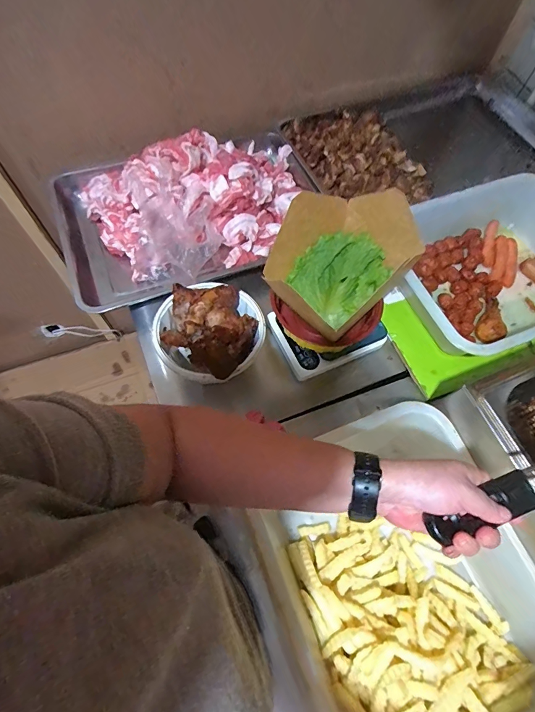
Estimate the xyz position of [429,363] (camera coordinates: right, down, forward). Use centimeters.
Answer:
(27.5, 1.2, 63.5)

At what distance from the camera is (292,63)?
2.672ft

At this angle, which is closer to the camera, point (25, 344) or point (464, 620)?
point (464, 620)

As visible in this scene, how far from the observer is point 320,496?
1.061 ft

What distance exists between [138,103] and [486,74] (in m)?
0.855

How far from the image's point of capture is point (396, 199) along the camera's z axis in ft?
1.657

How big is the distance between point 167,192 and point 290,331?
0.332 m

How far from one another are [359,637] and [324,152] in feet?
2.844

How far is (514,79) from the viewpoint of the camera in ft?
2.915

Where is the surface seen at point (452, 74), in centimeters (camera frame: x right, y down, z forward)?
(46.0, -70.1, 92.9)

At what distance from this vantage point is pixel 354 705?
1.322ft

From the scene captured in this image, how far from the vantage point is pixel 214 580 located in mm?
266

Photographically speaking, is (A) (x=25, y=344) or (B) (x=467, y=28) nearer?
(B) (x=467, y=28)

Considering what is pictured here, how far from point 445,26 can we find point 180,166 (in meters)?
0.716

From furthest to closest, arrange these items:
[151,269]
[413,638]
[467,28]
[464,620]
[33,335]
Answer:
[33,335], [467,28], [151,269], [464,620], [413,638]

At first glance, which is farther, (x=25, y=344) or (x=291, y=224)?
(x=25, y=344)

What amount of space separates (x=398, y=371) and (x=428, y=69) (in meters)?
0.787

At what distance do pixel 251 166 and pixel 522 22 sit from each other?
0.762 metres

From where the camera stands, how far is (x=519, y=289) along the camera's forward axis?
0.707 m

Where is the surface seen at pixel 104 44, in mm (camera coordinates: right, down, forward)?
(-205, -392, 468)

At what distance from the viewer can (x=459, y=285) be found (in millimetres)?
695

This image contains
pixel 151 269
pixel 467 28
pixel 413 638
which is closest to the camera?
pixel 413 638

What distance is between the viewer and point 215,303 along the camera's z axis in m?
0.562
